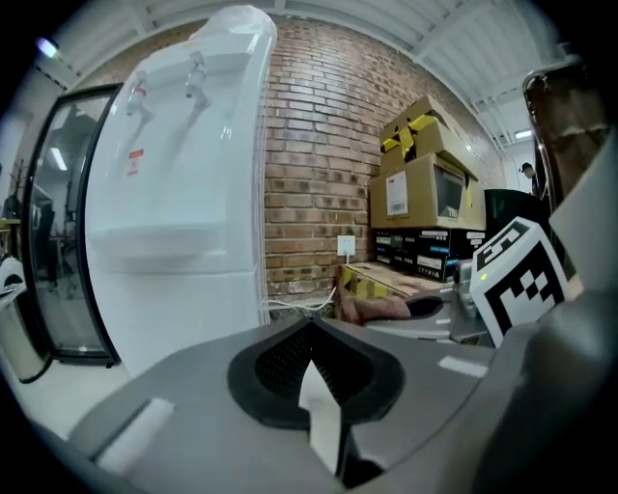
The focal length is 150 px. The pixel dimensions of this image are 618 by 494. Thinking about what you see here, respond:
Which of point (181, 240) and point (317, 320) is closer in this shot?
point (317, 320)

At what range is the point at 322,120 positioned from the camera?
1.813ft

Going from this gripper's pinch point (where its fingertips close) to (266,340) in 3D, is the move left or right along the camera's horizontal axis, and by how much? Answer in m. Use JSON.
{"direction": "left", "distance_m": 0.031}

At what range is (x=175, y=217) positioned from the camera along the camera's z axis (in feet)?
0.49

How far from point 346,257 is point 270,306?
0.39 metres

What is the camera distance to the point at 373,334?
7.6 centimetres

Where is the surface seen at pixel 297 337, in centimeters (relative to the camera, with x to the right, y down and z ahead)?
(-0.6, 5.8, 8.4)

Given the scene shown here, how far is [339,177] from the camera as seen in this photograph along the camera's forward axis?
60.1cm

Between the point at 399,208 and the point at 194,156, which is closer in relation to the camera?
the point at 194,156

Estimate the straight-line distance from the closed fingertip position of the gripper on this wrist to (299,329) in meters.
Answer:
0.03

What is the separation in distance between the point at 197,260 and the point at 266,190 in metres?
0.47

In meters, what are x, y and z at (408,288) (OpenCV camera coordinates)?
(0.246, 0.102, 0.306)

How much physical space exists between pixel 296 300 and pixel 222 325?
0.49 metres

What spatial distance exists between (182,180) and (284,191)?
43.7 cm

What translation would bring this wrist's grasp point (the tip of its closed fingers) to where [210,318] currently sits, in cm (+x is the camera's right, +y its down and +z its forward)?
(-12.5, 3.4, 3.8)

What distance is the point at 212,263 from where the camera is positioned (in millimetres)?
143

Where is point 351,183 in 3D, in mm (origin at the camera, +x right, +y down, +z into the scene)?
(202, -288, 618)

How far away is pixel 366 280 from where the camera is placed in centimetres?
41.6

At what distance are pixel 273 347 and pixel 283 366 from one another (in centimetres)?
1.9

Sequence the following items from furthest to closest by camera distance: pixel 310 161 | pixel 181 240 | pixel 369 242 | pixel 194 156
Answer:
pixel 369 242 > pixel 310 161 > pixel 194 156 > pixel 181 240

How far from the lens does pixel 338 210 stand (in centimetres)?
61.6

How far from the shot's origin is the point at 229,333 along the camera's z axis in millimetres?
156

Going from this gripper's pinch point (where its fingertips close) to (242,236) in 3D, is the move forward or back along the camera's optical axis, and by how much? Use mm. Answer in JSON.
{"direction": "forward", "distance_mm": 40}

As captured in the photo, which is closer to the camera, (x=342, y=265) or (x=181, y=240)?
(x=181, y=240)

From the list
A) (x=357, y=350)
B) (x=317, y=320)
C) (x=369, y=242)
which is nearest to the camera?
(x=357, y=350)

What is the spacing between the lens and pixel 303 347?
0.09 meters

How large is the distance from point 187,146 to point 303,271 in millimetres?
546
